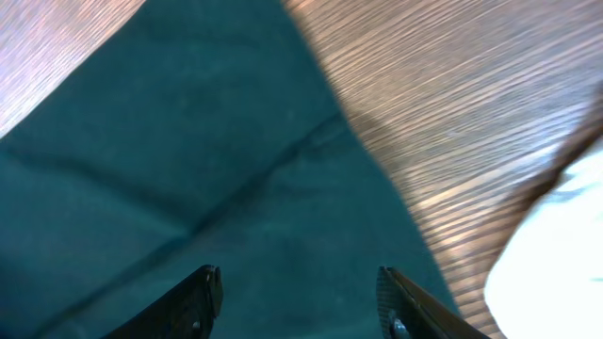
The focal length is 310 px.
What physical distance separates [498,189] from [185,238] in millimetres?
191

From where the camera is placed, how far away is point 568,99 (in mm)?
141

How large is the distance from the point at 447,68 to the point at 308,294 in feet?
0.505

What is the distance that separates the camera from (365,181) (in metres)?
0.171

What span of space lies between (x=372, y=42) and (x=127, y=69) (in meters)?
0.149

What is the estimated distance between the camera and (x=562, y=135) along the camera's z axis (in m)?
0.145

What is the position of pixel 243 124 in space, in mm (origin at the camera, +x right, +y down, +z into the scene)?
(-32, -26, 180)

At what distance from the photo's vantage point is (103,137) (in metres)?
0.205

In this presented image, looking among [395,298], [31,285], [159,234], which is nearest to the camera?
[395,298]

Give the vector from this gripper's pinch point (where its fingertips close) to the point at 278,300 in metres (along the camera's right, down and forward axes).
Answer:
(-0.013, 0.053, 0.108)

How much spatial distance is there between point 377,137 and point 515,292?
107 millimetres

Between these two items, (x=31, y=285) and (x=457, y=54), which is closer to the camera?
(x=457, y=54)

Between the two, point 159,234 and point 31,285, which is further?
point 31,285

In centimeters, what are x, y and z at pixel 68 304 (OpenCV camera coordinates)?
(-19.1, 11.3, 25.1)

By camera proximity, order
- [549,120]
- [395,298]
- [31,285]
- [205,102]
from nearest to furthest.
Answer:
[395,298]
[549,120]
[205,102]
[31,285]

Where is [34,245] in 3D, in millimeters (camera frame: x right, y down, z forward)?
(-212, 62, 243)

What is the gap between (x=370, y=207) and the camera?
17.3 centimetres

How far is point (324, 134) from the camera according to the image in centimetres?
17.0

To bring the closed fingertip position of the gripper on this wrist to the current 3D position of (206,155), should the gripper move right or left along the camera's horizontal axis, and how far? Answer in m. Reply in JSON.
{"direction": "left", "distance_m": 0.057}

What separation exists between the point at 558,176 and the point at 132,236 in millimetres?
260

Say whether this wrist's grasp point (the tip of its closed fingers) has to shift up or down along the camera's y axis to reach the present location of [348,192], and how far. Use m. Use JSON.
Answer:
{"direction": "up", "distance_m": 0.021}

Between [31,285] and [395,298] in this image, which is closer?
[395,298]

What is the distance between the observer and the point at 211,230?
0.659ft

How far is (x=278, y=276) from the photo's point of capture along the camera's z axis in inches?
7.79

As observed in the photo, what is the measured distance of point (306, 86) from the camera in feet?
0.548

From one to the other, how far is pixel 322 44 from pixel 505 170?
114 mm

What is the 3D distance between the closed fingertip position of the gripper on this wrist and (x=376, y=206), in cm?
9.0
